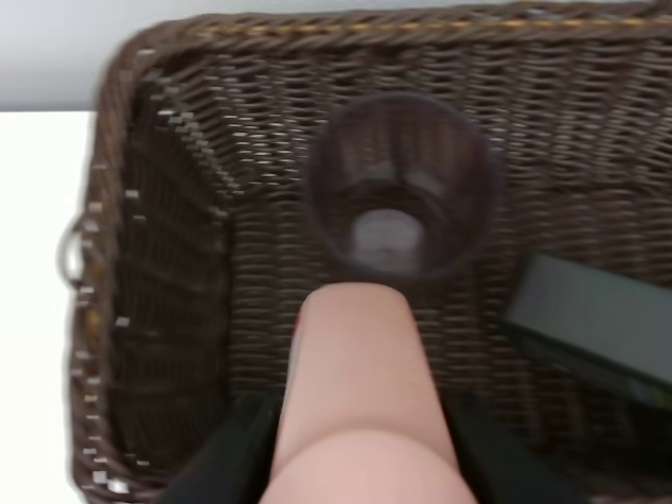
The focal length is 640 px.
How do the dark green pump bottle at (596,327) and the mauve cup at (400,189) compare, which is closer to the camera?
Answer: dark green pump bottle
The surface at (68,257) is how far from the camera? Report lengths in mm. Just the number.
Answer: 335
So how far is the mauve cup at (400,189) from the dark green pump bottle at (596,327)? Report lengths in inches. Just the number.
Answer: 4.9
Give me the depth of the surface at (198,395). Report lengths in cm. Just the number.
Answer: 28.6
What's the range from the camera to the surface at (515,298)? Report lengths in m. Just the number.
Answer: 0.237
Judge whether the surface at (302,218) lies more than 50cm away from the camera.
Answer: no
